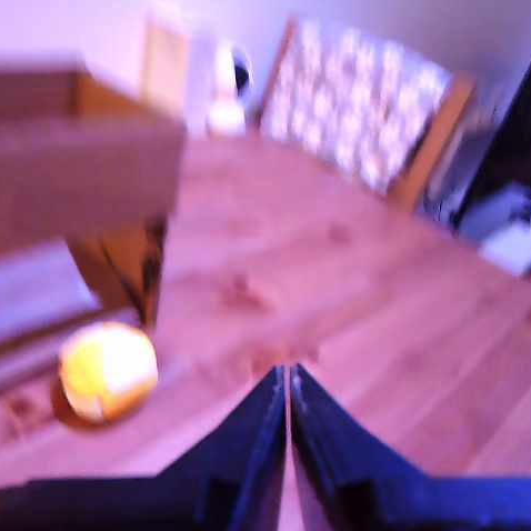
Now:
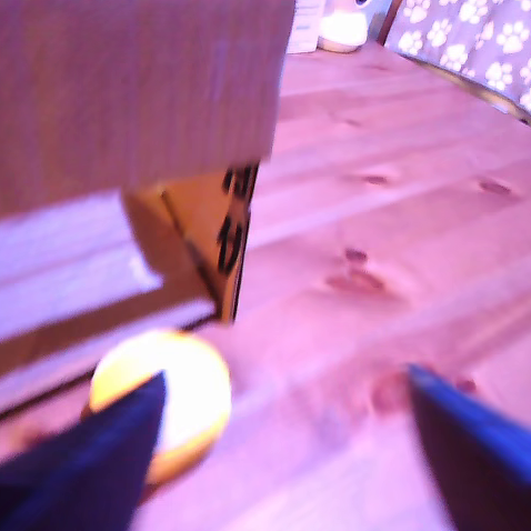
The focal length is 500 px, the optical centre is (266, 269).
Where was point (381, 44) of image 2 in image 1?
[258, 129]
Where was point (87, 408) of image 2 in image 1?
[57, 384]
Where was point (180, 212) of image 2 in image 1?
[113, 253]
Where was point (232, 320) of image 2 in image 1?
[154, 323]
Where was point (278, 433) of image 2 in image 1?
[190, 390]
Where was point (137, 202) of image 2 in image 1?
[81, 248]
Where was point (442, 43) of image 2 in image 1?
[302, 130]
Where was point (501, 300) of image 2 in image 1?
[339, 305]
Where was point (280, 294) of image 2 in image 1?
[187, 309]
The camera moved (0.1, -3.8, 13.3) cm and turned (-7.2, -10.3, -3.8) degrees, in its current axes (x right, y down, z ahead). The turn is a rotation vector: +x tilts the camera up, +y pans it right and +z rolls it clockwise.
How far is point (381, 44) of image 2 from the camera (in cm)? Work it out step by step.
In image 1: (258, 129)
Lens distortion: small
With the camera's turn undone = (258, 129) rotated by (7.2, 10.3, 3.8) degrees = (363, 58)
Parallax in x = 363 − 381 = -18 px
Pixels from centre = 363 − 266 = 97 px
Depth = (focal length × move right − pixels from centre × move ahead) ÷ parallax = (500 × 0.1 − 97 × 13.3) ÷ (-18) = (50 − 1290.1) ÷ (-18) = -1240.1 ÷ (-18) = 68.9 cm
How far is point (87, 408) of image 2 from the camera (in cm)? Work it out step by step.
In image 1: (57, 384)
Lens distortion: small
With the camera's turn undone = (57, 384) rotated by (7.2, 10.3, 3.8) degrees = (155, 305)
Parallax in y = 305 − 408 = -103 px
Pixels from centre = 305 − 269 = 36 px
Depth = (focal length × move down − pixels from centre × move ahead) ÷ parallax = (500 × (-3.8) − 36 × 13.3) ÷ (-103) = (-1900 − 478.8) ÷ (-103) = -2378.8 ÷ (-103) = 23.1 cm
